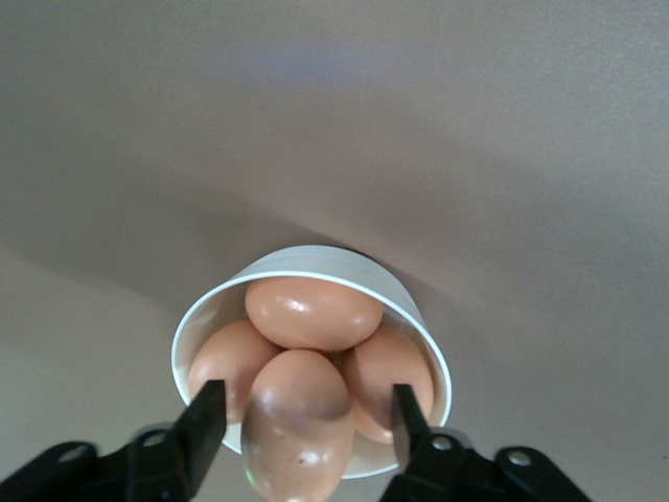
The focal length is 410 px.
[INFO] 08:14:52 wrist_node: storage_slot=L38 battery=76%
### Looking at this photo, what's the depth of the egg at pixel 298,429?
approximately 13.8 cm

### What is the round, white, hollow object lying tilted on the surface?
A white bowl or cup

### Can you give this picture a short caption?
Brown eggs in a tipped white bowl

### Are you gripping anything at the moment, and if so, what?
My jaws are open around the front egg, but I can't tell whether they are touching it.

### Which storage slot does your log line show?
The log line shows storage slot L38.

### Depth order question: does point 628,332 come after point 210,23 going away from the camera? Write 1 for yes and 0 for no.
1

